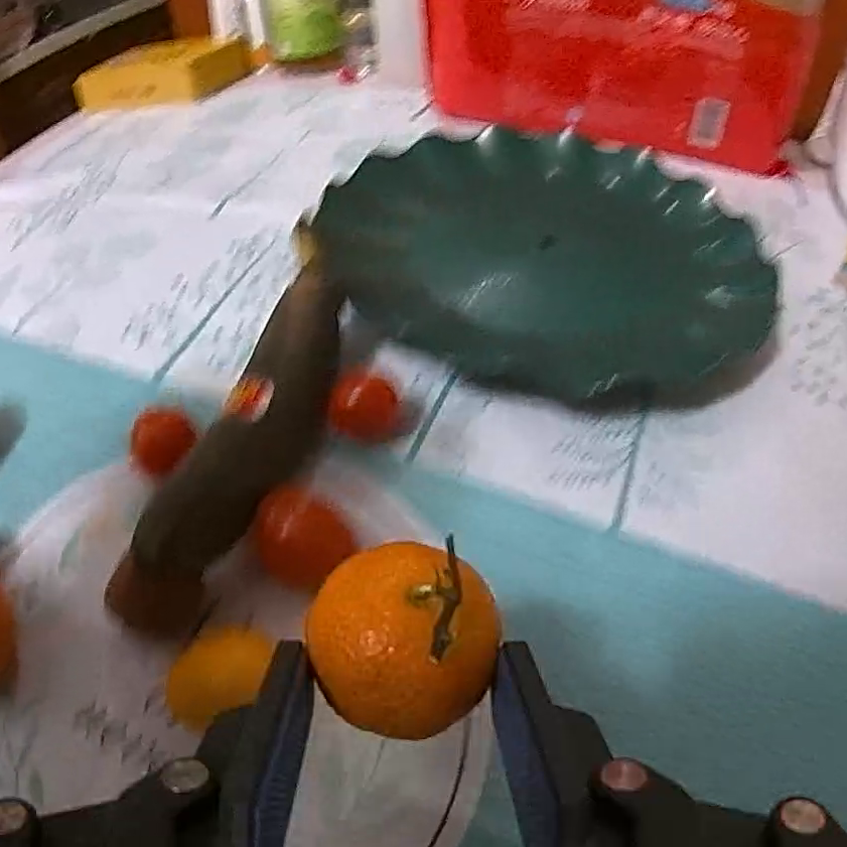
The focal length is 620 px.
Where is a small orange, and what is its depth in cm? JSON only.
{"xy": [401, 629], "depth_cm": 10.6}
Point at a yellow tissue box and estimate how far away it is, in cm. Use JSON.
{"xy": [172, 71], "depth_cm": 47.3}
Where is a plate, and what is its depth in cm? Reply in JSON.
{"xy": [552, 266], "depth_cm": 28.5}
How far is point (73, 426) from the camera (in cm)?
25.1
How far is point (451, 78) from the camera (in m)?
0.382
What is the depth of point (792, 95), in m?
0.303
